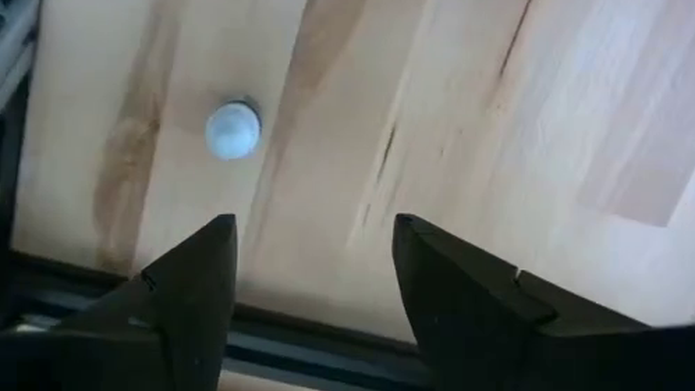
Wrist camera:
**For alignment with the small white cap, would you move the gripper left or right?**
left

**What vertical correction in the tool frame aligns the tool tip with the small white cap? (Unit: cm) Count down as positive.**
-1.2

